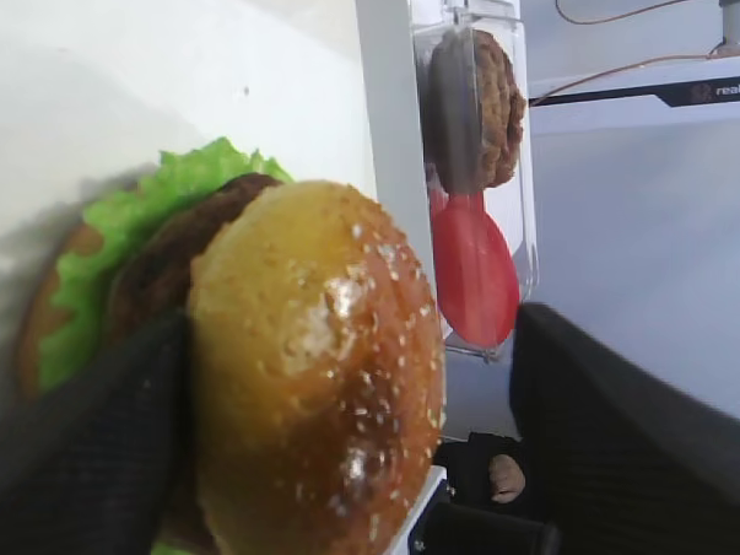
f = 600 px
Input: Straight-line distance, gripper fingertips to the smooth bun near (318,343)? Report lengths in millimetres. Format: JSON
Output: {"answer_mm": 23}
